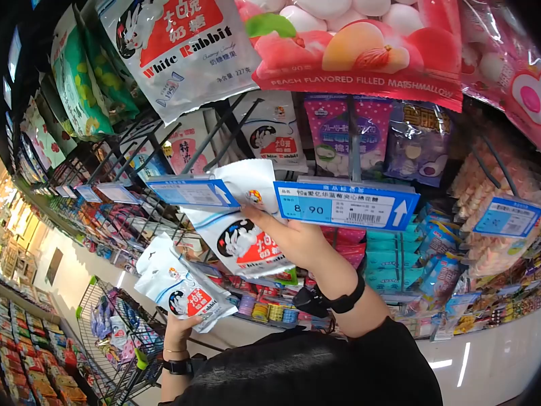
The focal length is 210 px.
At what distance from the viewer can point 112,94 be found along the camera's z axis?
17.0 centimetres

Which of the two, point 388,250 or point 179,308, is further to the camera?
point 388,250

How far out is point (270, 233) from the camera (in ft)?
0.75

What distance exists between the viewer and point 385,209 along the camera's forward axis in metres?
0.13

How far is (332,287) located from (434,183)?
13.44 inches

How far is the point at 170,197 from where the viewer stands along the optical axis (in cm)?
19.4

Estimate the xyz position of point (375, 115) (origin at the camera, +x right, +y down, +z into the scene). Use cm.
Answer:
(16.3, -13.7, 27.4)

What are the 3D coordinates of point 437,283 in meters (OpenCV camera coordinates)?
(0.393, 0.183, 0.341)

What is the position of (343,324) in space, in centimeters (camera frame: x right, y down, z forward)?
(12.6, 20.7, 29.6)

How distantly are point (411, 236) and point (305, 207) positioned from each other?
1.361 ft

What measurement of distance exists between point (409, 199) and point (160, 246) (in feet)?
1.29

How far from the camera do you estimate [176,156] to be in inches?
15.54

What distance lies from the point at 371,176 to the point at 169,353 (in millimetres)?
570

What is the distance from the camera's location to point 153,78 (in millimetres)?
144

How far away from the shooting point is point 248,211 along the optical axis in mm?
231

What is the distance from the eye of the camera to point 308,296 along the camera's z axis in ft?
0.95

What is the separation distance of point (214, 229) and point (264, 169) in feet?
0.30

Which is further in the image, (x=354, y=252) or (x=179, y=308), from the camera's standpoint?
(x=354, y=252)

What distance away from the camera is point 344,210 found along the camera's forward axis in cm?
14.2

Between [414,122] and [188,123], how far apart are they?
42.3 centimetres
